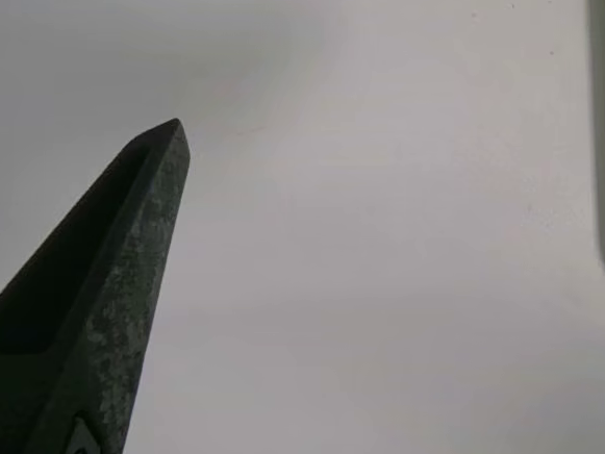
**Question:** Give me the direct distance from the surface at column 101, row 22 to the surface at column 101, row 70.
**Answer:** about 19 mm

**Question:** Could you tell me how far apart the surface at column 430, row 106 and the surface at column 481, row 366 really are?
**Answer:** about 110 mm

**Question:** Estimate the distance that separates the surface at column 205, row 342 and the surface at column 53, row 74.
**Answer:** about 124 mm

**Question:** Range to the surface at column 53, row 74?
**Answer:** about 277 mm

**Question:** Depth reading at the surface at column 437, row 256?
**Answer:** about 275 mm

**Question:** Estimate how far from the lens the surface at column 481, row 366 is.
**Answer:** about 280 mm

